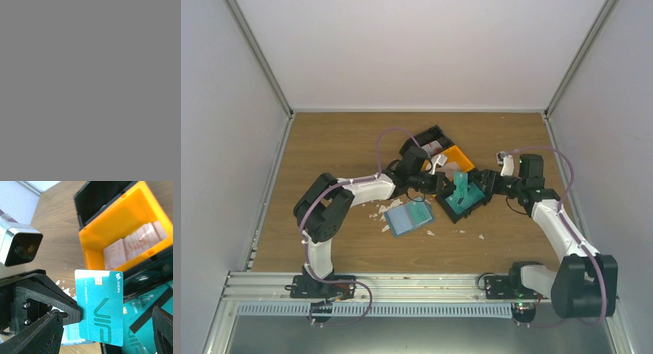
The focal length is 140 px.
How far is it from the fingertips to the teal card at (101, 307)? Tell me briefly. Straight-line range from the fingertips to the teal card at (101, 307): 56 mm.
